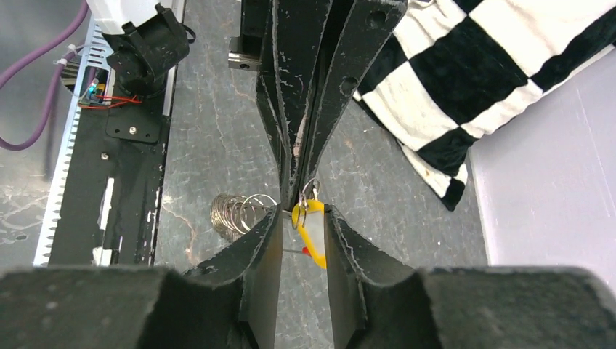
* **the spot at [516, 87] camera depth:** 54.3cm.
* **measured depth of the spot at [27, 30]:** 43.9cm.
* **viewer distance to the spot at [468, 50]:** 52.5cm.
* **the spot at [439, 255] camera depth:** 66.0cm.
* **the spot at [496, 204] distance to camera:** 75.0cm.
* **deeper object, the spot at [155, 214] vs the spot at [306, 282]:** The spot at [306, 282].
